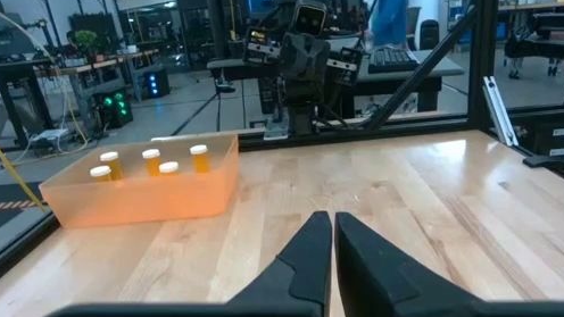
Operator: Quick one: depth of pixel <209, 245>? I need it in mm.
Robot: 442 millimetres
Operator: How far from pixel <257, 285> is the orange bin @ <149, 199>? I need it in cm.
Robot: 47.3 centimetres
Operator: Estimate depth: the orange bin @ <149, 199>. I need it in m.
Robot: 0.503 metres
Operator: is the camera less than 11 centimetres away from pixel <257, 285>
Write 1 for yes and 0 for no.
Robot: 1
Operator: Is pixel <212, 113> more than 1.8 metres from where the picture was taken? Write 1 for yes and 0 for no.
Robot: 1
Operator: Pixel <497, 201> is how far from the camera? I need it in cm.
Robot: 45.4 centimetres
